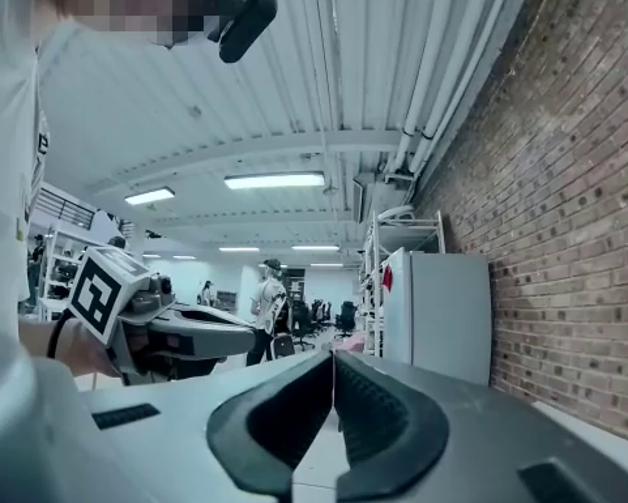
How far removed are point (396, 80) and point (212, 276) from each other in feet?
17.08

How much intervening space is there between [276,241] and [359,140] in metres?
3.19

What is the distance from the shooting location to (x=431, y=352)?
83.7 cm

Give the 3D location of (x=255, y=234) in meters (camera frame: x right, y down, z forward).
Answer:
(-1.328, -0.382, 4.385)

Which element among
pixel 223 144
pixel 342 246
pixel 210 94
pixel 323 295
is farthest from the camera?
pixel 323 295

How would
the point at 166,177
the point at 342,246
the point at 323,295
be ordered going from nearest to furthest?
the point at 166,177, the point at 342,246, the point at 323,295

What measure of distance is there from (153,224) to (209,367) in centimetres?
561.7

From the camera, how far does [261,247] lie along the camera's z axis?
4.51 m

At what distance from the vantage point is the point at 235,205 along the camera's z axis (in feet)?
11.89

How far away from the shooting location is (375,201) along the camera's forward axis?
100.06 inches

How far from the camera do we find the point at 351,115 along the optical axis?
164.0 centimetres

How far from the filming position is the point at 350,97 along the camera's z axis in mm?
1449

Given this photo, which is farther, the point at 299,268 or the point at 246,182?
the point at 299,268

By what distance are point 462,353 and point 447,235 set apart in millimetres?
1069

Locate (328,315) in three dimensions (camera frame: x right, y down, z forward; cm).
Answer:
(32.7, 152.2, 452.5)

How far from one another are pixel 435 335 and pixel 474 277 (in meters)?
0.40

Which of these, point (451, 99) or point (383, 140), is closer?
point (451, 99)

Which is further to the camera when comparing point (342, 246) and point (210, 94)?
point (342, 246)

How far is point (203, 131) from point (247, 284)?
11.372 feet

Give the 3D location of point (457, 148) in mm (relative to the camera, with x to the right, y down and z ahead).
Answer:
(1138, -847, 1238)

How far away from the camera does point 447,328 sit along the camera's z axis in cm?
85.0

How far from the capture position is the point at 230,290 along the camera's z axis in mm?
4607

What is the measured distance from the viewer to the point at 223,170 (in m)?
2.53
